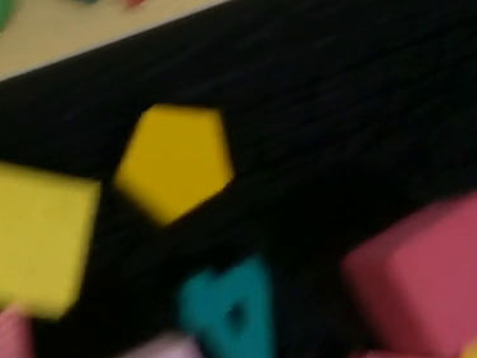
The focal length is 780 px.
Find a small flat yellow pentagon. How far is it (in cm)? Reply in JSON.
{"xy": [176, 159], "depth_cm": 25.0}
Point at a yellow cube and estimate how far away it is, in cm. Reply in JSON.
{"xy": [18, 240], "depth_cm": 23.2}
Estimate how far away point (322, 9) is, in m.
0.272
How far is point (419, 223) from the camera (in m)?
0.254
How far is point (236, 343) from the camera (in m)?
0.249
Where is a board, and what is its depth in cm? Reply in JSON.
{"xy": [31, 32], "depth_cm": 25.5}
